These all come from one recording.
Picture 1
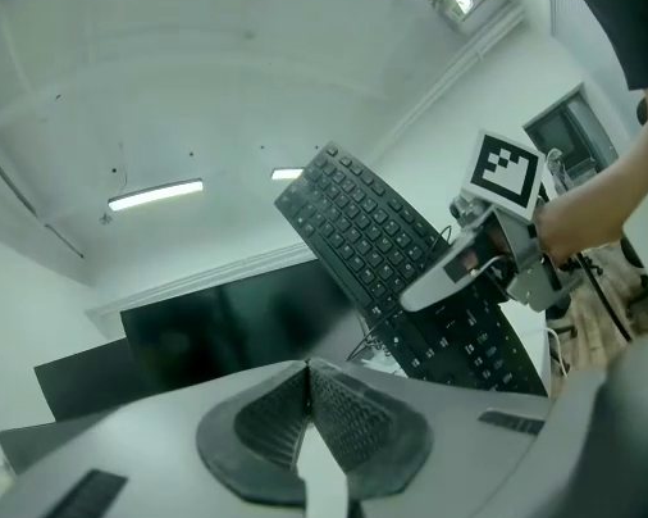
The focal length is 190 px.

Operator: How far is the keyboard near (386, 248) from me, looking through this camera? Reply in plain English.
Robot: In this image, the depth of the keyboard near (386, 248) is roughly 215 mm.
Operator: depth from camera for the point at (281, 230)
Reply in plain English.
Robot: From where the picture was taken, the point at (281, 230) is about 3981 mm away.
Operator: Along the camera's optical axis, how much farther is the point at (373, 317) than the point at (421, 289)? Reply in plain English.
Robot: The front-to-back separation from the point at (421, 289) back to the point at (373, 317) is 38 mm.
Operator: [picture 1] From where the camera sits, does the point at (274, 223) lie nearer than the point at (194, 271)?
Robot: no
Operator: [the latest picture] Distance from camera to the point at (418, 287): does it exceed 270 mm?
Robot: no
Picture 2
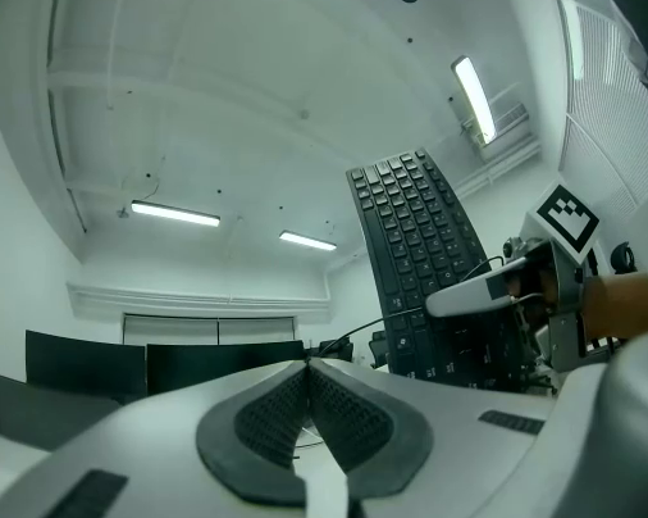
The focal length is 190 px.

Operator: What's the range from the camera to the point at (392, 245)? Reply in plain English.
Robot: The point at (392, 245) sits 217 mm from the camera.
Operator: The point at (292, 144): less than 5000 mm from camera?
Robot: yes
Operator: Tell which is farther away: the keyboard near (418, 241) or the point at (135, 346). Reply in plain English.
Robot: Of the keyboard near (418, 241) and the point at (135, 346), the one sitting further away is the point at (135, 346).
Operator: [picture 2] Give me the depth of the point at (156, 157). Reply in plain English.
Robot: The point at (156, 157) appears at a camera distance of 1853 mm.
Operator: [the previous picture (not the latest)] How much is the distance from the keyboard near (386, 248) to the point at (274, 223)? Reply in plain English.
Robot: The distance of the keyboard near (386, 248) from the point at (274, 223) is about 3973 mm.
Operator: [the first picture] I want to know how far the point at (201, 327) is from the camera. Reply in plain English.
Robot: The distance from the camera to the point at (201, 327) is 332 mm.
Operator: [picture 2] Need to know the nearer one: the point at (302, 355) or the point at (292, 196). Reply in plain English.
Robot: Between the point at (302, 355) and the point at (292, 196), the one closer to the camera is the point at (302, 355).
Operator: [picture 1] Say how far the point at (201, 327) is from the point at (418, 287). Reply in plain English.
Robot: Going straight from the point at (201, 327) to the point at (418, 287) covers 387 mm.
